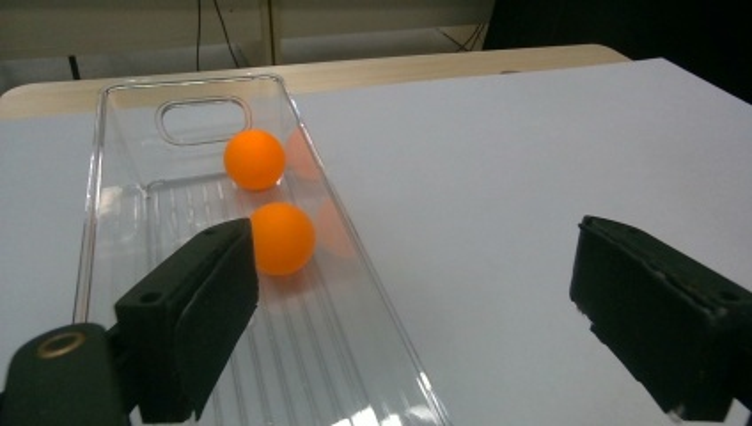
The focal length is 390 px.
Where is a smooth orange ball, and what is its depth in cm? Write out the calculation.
Location: (254, 151)
Opposite edges: (224, 159), (284, 159)
Span in the image = 284 - 224 = 60 px
True span ~ 3.8 cm
Distance = focal length * true span / span in the image = 390 * 3.8 / 60 = 24.7 cm
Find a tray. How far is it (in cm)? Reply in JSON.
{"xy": [325, 368], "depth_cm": 19.4}
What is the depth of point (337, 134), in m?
0.333
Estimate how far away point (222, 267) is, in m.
0.077
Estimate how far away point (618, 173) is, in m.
0.346
